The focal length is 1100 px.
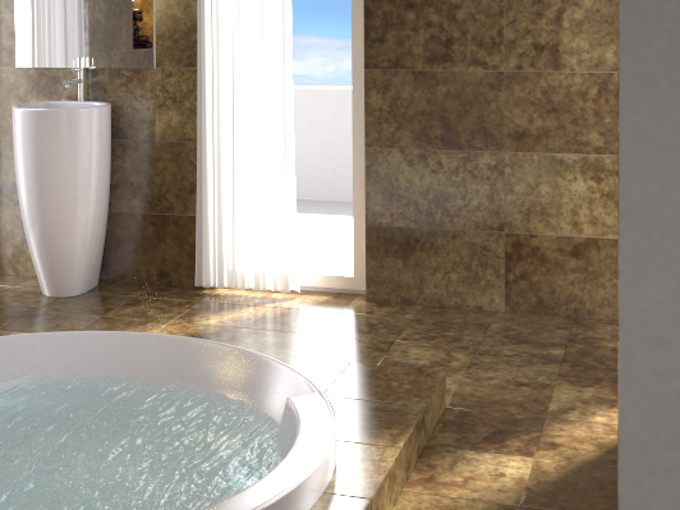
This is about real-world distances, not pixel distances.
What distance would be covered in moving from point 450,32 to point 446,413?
1.78 meters

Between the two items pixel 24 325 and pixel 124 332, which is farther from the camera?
pixel 24 325

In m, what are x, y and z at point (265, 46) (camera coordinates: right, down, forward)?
(-0.35, -0.97, 5.08)

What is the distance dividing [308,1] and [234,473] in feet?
56.4

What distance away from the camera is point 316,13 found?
19721mm

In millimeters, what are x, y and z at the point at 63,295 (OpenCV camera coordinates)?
(-1304, 183, 5308)

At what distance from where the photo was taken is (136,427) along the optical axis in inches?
139

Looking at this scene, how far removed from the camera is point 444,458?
353cm

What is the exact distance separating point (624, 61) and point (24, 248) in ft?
16.5

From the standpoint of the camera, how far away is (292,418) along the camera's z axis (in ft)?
10.9

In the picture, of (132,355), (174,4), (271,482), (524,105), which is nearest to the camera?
(271,482)

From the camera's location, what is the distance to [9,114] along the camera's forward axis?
5.55 meters

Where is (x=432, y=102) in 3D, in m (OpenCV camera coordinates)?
(0.42, -0.68, 4.92)

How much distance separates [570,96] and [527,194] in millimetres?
474

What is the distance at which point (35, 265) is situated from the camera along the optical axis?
529cm

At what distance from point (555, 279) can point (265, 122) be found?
1484 millimetres

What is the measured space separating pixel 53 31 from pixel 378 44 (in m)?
1.67

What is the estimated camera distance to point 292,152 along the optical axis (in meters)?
5.16

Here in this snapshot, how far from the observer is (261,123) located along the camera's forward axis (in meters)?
5.13

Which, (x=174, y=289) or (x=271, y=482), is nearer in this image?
(x=271, y=482)

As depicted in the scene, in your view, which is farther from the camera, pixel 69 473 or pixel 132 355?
pixel 132 355

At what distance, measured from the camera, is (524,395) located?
4.04 meters

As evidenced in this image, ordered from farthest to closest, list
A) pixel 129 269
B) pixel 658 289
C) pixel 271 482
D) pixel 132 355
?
1. pixel 129 269
2. pixel 132 355
3. pixel 271 482
4. pixel 658 289
